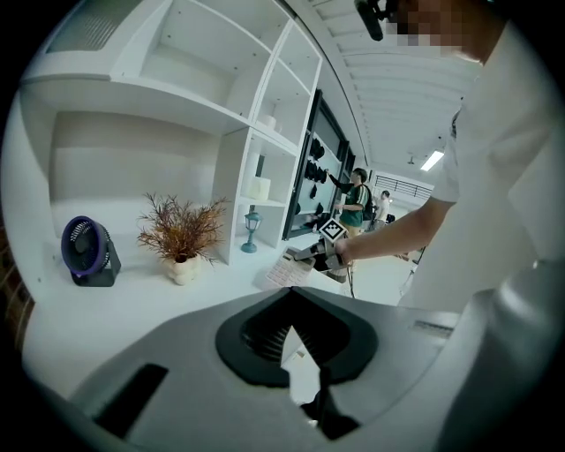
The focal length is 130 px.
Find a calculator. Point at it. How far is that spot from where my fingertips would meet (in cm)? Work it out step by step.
Where the fingertips would meet: pixel (294, 285), depth ≈ 11.0 cm
Calculator: pixel (289, 272), depth ≈ 41.7 cm
Ahead = object depth - fingertip depth = 41.7 - 11.0 = 30.7 cm
Right of the fingertips ≈ 0.4 cm
Down from the fingertips ≈ 10.2 cm
Distance = sqrt(ahead^2 + right^2 + down^2) = sqrt(30.7^2 + 0.4^2 + 10.2^2) = 32.4 cm
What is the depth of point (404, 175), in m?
3.42
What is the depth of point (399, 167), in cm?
347.4
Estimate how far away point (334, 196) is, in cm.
307.6
